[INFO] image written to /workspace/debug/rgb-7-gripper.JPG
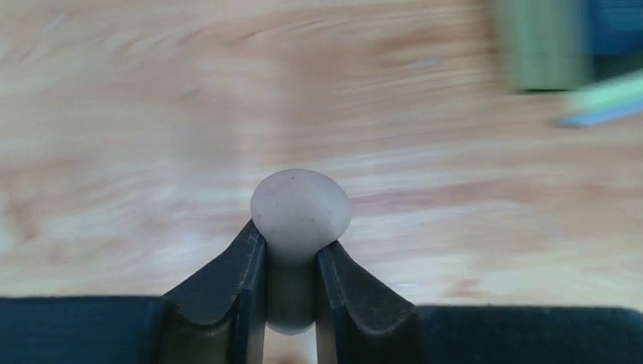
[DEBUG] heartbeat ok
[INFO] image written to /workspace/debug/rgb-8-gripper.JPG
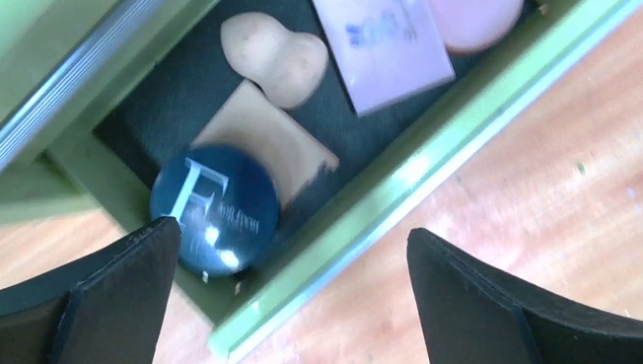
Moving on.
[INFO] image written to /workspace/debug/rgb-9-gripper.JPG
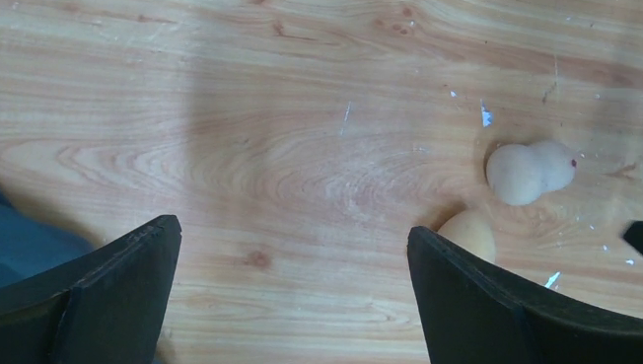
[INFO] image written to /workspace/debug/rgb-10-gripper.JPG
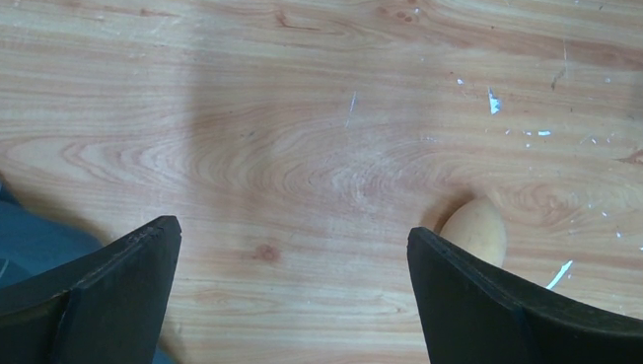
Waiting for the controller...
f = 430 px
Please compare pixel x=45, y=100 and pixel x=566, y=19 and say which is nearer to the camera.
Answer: Pixel x=45, y=100
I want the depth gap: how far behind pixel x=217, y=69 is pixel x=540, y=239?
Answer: 6.5 cm
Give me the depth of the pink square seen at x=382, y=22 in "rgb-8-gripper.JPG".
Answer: 20.9 cm
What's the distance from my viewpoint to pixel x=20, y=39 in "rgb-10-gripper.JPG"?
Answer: 21.8 cm
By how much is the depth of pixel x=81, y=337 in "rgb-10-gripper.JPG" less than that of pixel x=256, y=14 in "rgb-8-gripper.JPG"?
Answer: 12.7 cm
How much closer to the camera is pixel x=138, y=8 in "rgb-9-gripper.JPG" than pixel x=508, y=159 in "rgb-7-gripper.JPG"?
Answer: 5.6 cm
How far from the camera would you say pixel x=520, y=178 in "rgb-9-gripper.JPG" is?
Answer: 25.9 cm
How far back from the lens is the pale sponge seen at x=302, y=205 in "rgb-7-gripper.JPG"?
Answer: 12.3 cm
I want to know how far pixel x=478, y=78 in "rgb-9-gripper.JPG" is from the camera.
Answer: 27.6 cm
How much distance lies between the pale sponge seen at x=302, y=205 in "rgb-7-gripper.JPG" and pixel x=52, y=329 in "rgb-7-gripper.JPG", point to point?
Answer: 9.4 cm
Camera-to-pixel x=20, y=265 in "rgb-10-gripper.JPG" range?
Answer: 21.4 cm
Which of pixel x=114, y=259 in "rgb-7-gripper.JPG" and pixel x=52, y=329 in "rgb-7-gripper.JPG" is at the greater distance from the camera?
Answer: Pixel x=114, y=259 in "rgb-7-gripper.JPG"
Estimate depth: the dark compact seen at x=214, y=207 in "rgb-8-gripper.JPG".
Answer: 20.3 cm
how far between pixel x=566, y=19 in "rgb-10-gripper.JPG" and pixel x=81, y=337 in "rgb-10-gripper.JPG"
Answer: 31.0 cm
